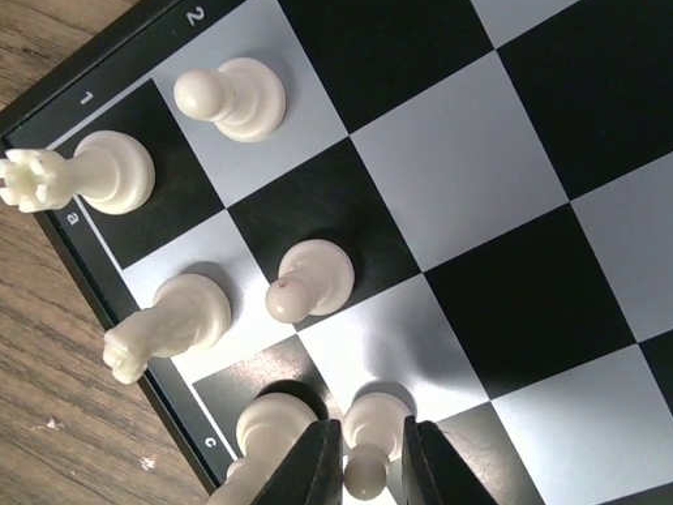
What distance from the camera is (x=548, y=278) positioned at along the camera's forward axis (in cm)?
9.9

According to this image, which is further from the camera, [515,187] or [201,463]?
[201,463]

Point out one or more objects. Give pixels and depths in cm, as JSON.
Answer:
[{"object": "small cream-white pawn", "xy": [368, 443], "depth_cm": 9.8}]

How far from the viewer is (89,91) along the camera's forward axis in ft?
0.378

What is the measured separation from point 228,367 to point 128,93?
0.213ft

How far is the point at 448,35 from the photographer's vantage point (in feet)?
0.309

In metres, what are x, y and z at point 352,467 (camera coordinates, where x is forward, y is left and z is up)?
(0.090, -0.003, -0.039)

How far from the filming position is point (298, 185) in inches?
4.23

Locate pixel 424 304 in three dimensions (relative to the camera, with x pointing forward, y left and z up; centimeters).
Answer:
(10.6, -1.9, -1.1)

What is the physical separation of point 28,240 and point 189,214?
65mm

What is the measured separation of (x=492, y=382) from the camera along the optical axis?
0.347ft

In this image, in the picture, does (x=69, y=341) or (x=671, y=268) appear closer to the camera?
(x=671, y=268)

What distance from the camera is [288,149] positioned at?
106 millimetres

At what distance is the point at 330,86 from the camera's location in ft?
0.333

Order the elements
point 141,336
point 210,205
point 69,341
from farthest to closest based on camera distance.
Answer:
point 69,341
point 210,205
point 141,336

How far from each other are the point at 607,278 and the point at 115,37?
0.113 m

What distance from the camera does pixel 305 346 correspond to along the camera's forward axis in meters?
0.115

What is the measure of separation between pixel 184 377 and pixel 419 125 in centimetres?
8.1
